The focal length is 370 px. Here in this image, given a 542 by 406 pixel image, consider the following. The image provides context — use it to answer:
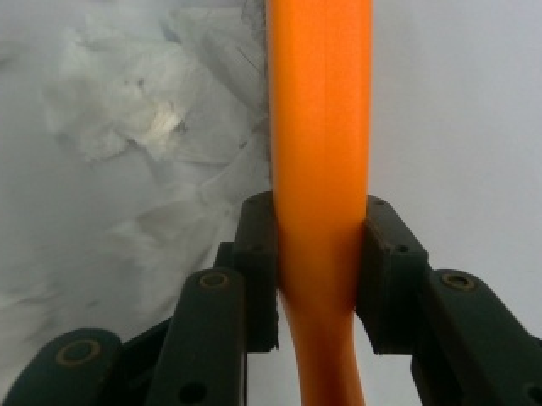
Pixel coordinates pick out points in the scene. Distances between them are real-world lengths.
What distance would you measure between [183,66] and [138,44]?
0.02 metres

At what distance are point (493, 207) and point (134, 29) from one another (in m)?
0.17

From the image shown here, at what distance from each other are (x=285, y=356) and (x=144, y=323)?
0.201ft

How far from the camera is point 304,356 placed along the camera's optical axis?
3.83 inches

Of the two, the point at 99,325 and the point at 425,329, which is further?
the point at 99,325

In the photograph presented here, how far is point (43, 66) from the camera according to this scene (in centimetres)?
13.7

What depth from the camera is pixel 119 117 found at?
142mm

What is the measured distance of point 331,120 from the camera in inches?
3.24

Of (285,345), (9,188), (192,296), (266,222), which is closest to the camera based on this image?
(192,296)

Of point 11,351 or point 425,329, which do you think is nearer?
point 425,329

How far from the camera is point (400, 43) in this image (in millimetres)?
156

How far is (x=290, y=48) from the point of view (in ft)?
0.26

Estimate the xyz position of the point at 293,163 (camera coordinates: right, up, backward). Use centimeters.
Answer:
(0.5, 0.9, -8.5)

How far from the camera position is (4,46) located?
5.31 inches

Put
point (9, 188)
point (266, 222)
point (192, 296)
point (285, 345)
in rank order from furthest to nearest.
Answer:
point (285, 345), point (9, 188), point (266, 222), point (192, 296)

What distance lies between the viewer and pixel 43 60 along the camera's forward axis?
0.14 m

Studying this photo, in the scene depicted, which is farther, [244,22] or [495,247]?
[495,247]

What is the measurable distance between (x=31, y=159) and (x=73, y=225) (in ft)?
0.10

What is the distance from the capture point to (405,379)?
0.17 metres

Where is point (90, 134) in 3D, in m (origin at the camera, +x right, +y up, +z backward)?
(-0.069, 0.026, -0.142)

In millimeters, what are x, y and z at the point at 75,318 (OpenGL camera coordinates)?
(-77, -46, -145)

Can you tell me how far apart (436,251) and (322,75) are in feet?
0.40

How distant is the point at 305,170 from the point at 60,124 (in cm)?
10.5
